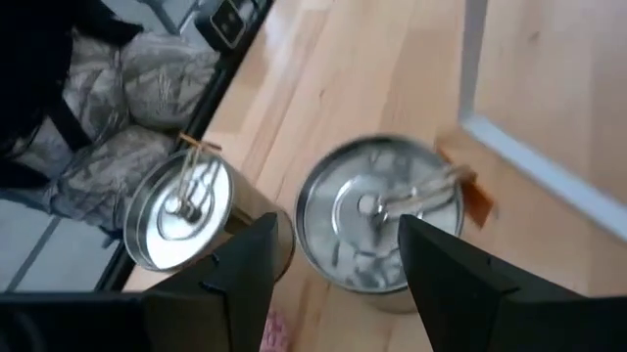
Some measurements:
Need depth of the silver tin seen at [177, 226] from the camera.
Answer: The silver tin seen at [177, 226] sits about 17.1 centimetres away.
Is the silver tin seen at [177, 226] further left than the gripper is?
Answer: yes
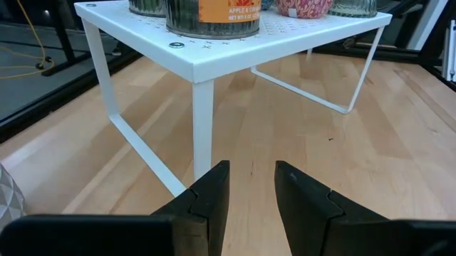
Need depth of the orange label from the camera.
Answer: The orange label sits about 15.9 centimetres away.
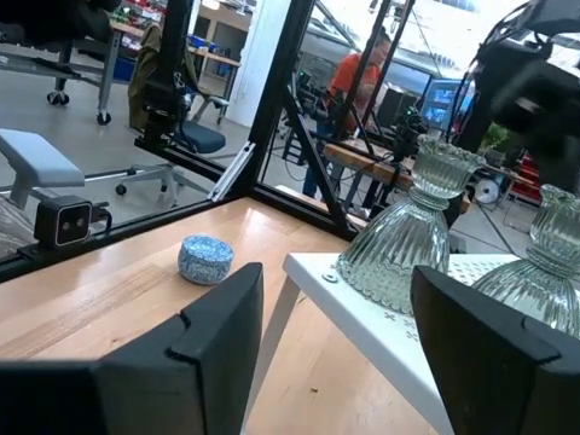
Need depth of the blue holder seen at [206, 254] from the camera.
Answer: The blue holder sits about 44.6 centimetres away.
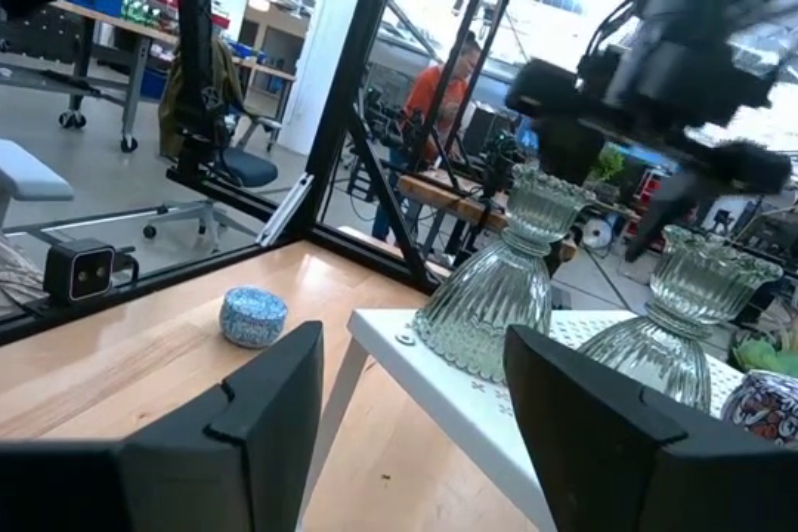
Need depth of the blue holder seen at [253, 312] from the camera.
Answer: The blue holder sits about 44.3 centimetres away.
